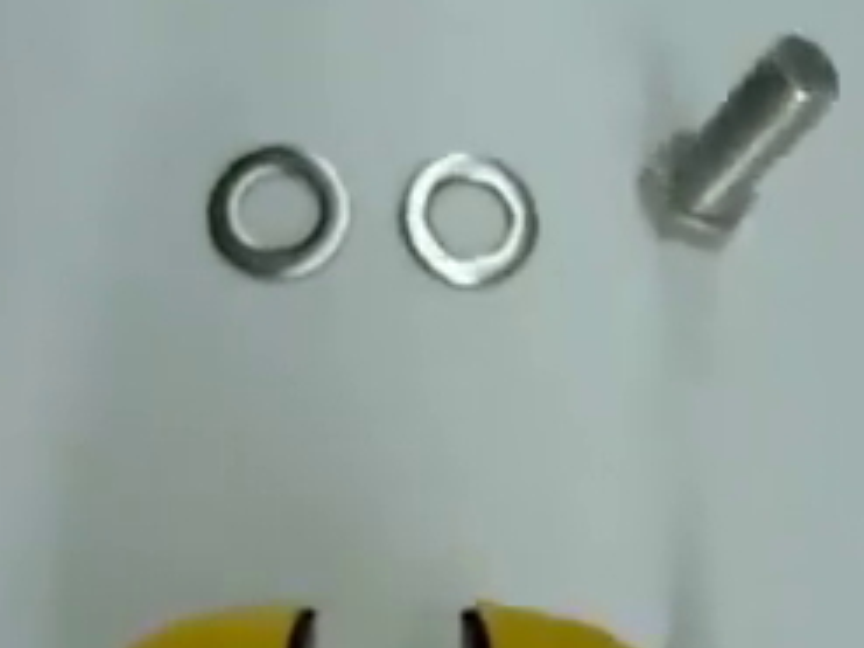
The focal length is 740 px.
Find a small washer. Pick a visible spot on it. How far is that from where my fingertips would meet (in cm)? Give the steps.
Where the fingertips would meet: pixel (385, 625), depth ~ 12.5 cm
Small washer: pixel (449, 173), depth ~ 19.1 cm
Ahead = object depth - fingertip depth = 19.1 - 12.5 = 6.6 cm
Right of the fingertips ~ 1.8 cm
Down from the fingertips ~ -9.1 cm
Distance = sqrt(ahead**2 + right**2 + down**2) = sqrt(6.6**2 + 1.8**2 + (-9.1)**2) = 11.4 cm
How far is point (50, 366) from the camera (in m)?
0.171
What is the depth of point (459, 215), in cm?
18.8
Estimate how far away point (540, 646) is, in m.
0.091
